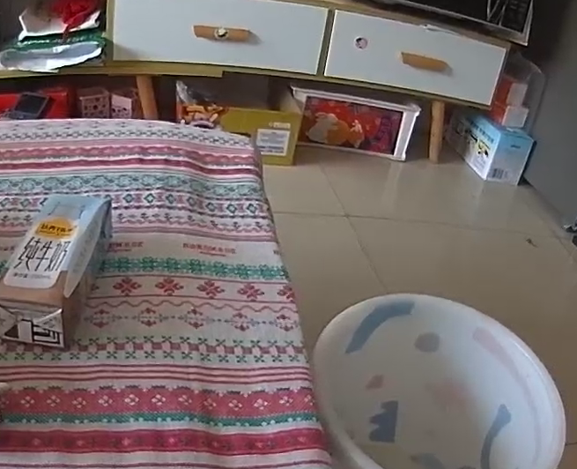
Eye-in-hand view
Guess how far point 575,387 is from the lens. (in millimeters) Return JSON.
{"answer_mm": 829}
How far does point 271,337 lie from the point of view of this shot in millimeters? Return JSON.
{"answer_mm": 340}
What's the camera's distance to point 551,389 in millimeters? Return JSON.
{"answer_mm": 352}
